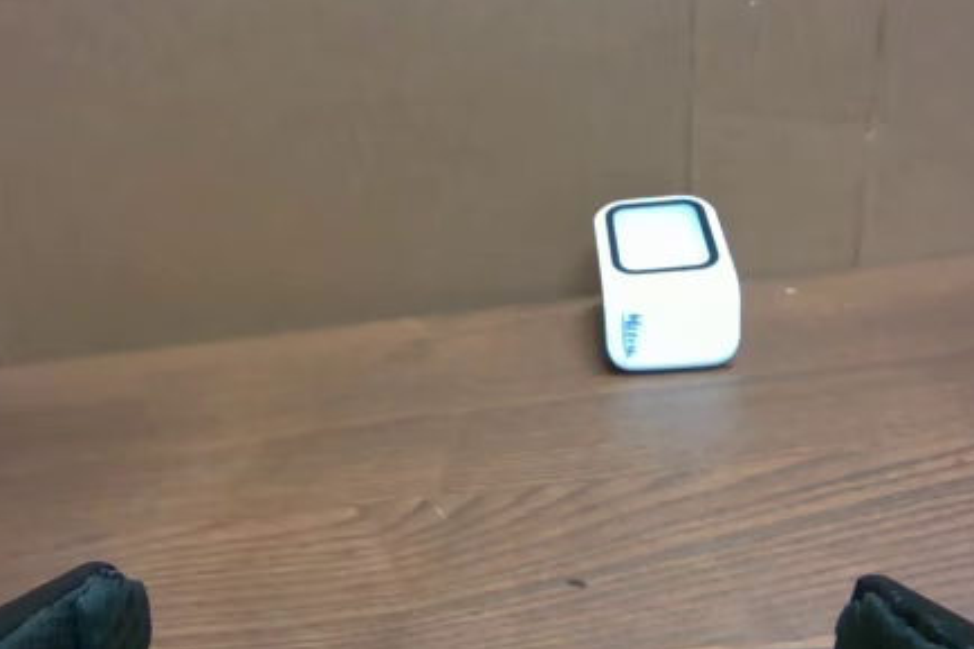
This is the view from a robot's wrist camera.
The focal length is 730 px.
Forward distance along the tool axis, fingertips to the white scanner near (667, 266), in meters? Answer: 0.401m
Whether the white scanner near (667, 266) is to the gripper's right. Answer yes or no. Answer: yes
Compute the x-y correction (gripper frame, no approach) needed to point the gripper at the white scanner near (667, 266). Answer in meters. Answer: right: 0.122m, down: 0.095m
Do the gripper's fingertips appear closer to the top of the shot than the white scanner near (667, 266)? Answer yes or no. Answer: no
